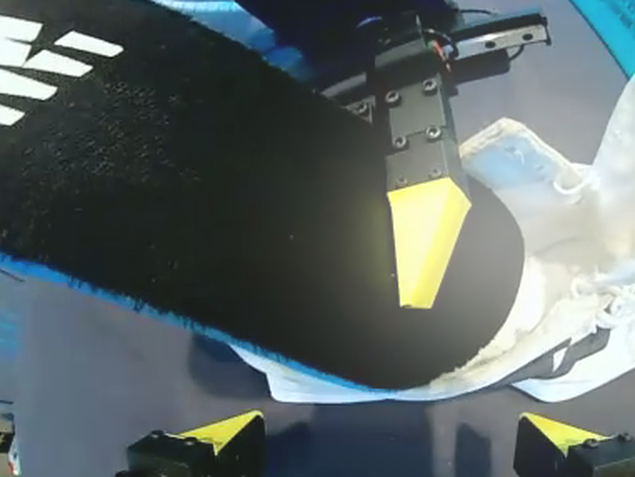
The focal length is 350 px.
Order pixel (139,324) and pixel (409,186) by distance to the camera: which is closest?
pixel (409,186)

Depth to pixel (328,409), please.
~6.9 inches

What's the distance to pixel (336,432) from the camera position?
~6.7 inches

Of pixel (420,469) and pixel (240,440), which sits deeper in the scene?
pixel (420,469)

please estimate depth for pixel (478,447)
~6.0 inches

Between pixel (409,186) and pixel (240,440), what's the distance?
~3.5 inches

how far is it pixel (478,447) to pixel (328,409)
~3.5 inches

